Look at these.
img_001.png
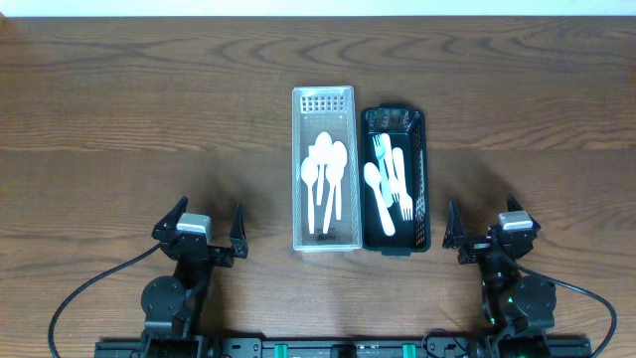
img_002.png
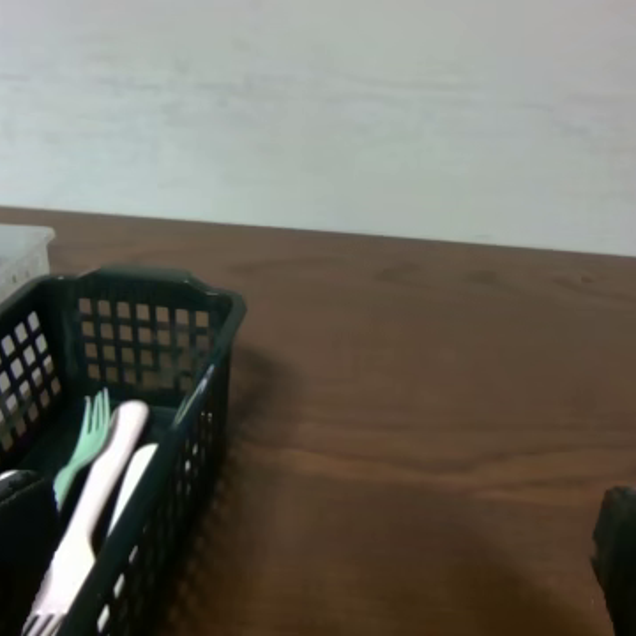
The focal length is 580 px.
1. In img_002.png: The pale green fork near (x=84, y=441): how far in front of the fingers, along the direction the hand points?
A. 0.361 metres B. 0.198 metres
B. 0.198 metres
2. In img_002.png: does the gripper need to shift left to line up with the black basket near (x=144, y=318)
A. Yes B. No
A. Yes
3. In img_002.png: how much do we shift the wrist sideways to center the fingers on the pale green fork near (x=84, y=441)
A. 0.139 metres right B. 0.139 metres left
B. 0.139 metres left
